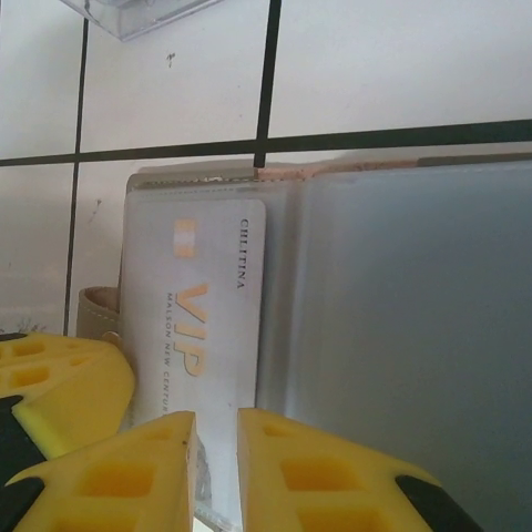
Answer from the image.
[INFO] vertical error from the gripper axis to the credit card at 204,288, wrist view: up 1.3 centimetres
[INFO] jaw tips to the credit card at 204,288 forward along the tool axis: 3.9 centimetres
